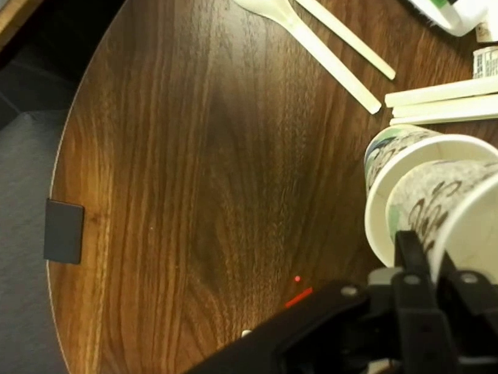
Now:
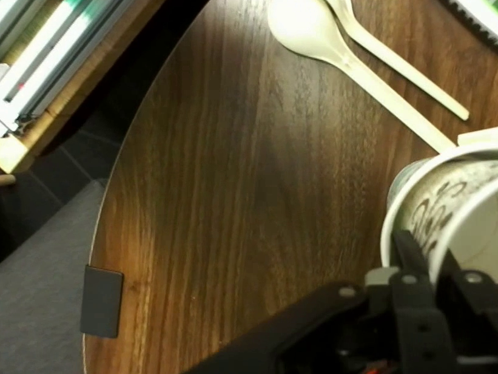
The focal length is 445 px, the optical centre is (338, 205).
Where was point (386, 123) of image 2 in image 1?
[325, 79]
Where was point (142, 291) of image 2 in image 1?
[102, 222]
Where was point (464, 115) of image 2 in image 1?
[391, 75]
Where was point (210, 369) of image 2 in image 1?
on the gripper
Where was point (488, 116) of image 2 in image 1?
[411, 77]
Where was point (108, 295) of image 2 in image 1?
[69, 226]
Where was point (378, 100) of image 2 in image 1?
[317, 59]
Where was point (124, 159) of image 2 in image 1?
[81, 101]
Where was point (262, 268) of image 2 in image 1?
[214, 203]
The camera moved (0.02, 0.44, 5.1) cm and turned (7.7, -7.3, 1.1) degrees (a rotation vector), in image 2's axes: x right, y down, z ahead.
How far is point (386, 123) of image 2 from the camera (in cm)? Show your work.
Same point in image 1: (325, 79)
Lens distortion: small
Corrected for the turn = (325, 79) rotated by (-7.7, 7.3, -1.1) degrees = (380, 141)
Shift in y = 141 - 123 = 18 px
Pixels from centre = 141 - 205 = -64 px
Depth = (focal length * move down - pixels from centre * move ahead) / shift = (445 * 0.44 - (-64) * 5.1) / 18 = (195.8 - (-326.4)) / 18 = 522.2 / 18 = 29.0 cm
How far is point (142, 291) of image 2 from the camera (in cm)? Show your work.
Same point in image 1: (102, 222)
Lens distortion: small
Corrected for the turn = (102, 222) rotated by (-7.7, 7.3, -1.1) degrees = (169, 284)
Shift in x = 169 - 142 = 27 px
Pixels from centre = 169 - 338 = -169 px
Depth = (focal length * move right - pixels from centre * move ahead) / shift = (445 * 0.02 - (-169) * 5.1) / 27 = (8.9 - (-861.9)) / 27 = 870.8 / 27 = 32.3 cm
